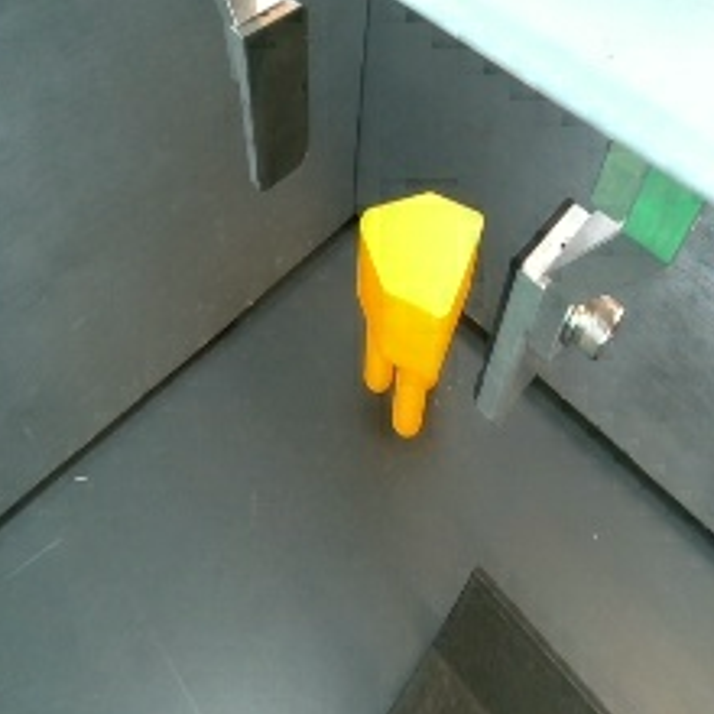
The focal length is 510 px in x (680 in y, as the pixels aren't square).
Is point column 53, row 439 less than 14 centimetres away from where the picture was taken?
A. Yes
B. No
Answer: B.
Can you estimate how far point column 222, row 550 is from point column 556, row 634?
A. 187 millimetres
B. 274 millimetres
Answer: A.
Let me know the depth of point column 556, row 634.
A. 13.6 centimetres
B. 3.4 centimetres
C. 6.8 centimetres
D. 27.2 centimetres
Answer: D.
